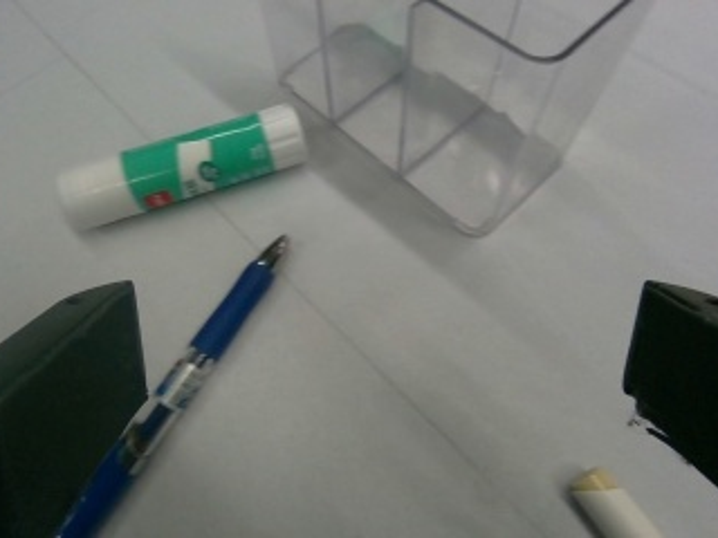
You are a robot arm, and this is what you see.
Question: How far apart, point to point, are the pen located at column 120, row 469 and the green-and-white glue stick located at column 238, row 151? Roughly is fine. Reply in plain English.
Answer: About 120 mm apart.

Question: The green-and-white glue stick: how long? Roughly is fine. Reply in plain English.
Answer: close to 95 mm

Question: Which one is farther, camera-wise: the green-and-white glue stick or the pen located at column 120, row 469? Reply in plain English.
Answer: The more distant is the green-and-white glue stick.

Question: need width of the green-and-white glue stick
Roughly is fine. Reply in plain English.
Answer: roughly 24 mm

